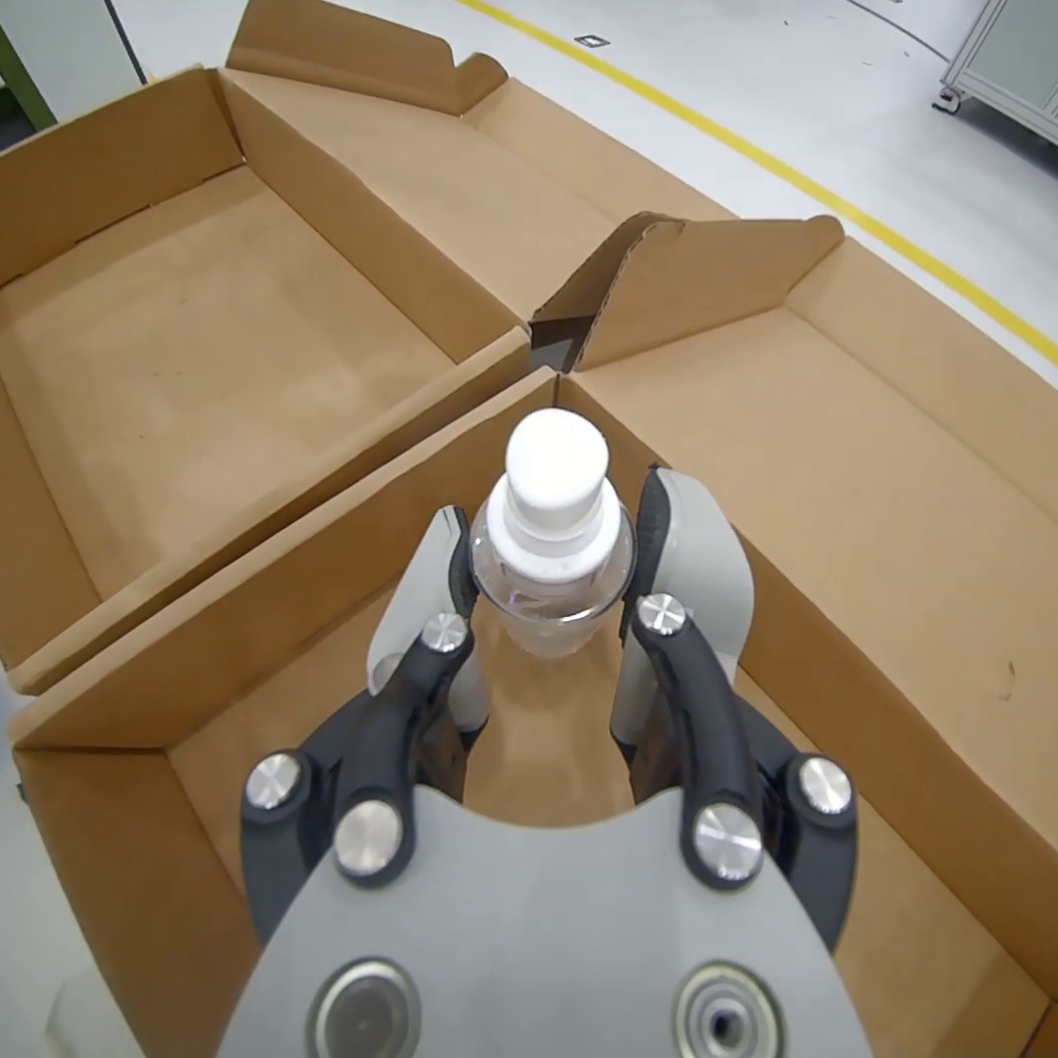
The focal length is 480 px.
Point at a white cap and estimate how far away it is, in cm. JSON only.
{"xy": [552, 508], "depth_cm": 7.9}
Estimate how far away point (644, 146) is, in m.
1.470
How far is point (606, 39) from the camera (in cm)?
185.1
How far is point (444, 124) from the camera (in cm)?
37.7
